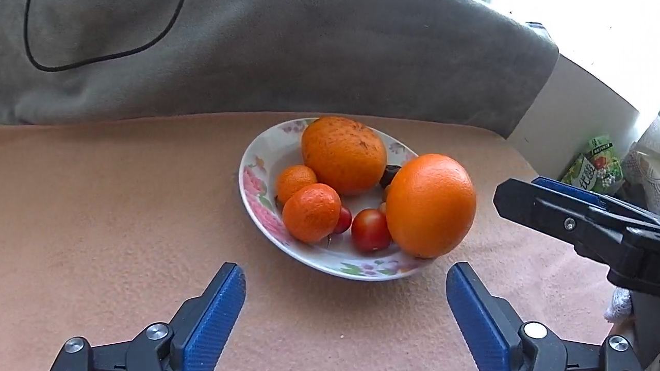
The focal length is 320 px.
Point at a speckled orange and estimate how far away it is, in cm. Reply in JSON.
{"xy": [343, 154], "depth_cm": 24.1}
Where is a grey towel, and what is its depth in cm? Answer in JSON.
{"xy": [249, 36], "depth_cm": 24.1}
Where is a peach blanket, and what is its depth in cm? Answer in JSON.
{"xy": [94, 251], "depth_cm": 17.0}
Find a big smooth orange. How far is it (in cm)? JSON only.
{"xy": [429, 204], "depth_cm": 19.4}
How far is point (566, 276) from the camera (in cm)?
27.5
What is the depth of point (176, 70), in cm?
23.5
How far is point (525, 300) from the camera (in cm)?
23.8
